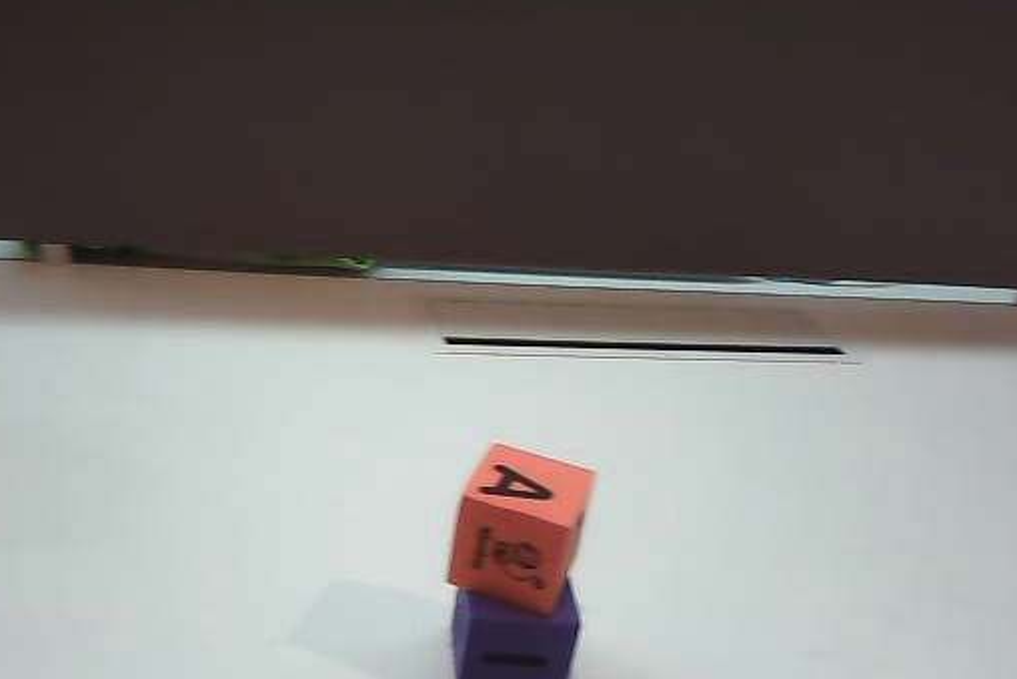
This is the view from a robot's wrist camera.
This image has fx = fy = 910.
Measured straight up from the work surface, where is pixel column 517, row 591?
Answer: 5.8 cm
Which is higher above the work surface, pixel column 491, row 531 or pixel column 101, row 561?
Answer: pixel column 491, row 531
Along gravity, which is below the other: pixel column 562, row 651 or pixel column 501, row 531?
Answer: pixel column 562, row 651
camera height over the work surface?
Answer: 31.9 cm
